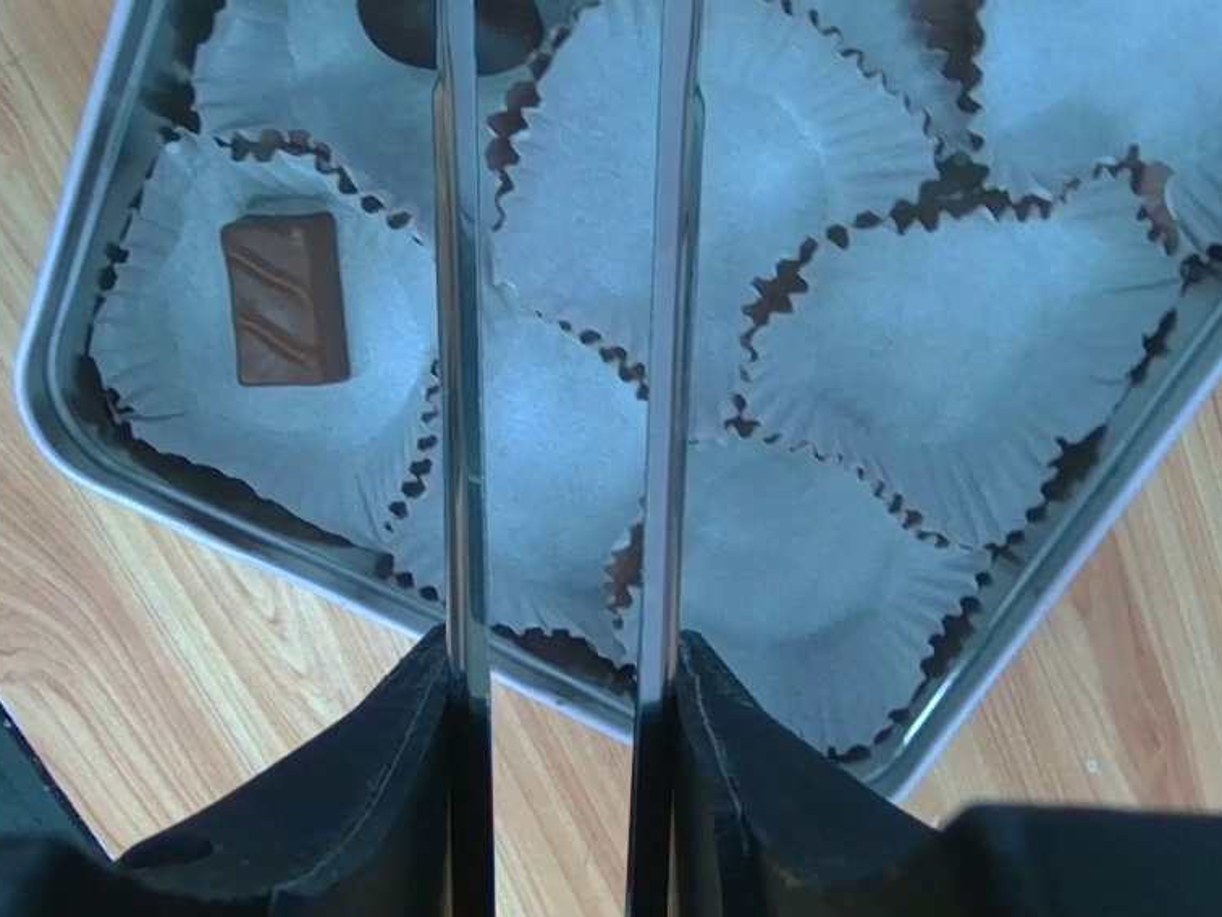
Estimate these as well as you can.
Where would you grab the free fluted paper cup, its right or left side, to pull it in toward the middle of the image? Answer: left
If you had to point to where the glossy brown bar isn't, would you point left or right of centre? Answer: right
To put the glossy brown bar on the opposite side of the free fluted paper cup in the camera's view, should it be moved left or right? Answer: right
